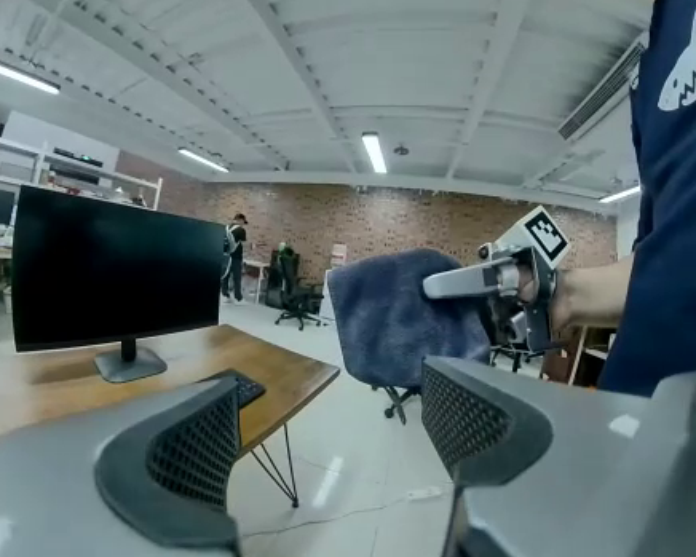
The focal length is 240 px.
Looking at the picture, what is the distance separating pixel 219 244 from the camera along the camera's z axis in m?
0.754

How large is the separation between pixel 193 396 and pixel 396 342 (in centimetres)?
19.7

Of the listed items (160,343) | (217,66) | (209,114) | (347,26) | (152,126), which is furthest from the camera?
(152,126)

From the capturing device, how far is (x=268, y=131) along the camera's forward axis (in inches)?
128.90

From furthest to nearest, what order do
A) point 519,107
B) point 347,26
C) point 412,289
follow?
point 519,107 → point 347,26 → point 412,289

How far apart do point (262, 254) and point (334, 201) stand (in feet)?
6.049

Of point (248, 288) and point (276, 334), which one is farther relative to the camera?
point (248, 288)

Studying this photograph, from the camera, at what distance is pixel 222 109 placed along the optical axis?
2.591 m

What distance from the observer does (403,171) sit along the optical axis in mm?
4233

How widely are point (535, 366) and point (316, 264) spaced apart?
3891 mm

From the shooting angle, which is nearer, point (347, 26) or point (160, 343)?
point (160, 343)

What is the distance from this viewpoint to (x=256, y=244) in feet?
15.821

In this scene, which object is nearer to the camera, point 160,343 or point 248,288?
point 160,343

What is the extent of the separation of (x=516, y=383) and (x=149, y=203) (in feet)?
17.397

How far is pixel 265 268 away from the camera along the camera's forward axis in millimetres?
4349

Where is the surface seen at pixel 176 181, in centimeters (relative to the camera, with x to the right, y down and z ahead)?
(-372.2, -205.1, 419.5)

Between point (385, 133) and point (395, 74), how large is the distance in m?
1.190

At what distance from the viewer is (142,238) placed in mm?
505

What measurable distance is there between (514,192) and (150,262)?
482.1cm

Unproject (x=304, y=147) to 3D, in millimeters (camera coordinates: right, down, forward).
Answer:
(-744, -2271, 3744)

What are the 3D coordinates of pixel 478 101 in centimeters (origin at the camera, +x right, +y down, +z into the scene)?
(132.8, -169.5, 185.5)

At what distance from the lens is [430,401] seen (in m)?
0.091

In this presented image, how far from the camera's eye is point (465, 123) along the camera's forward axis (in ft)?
7.879
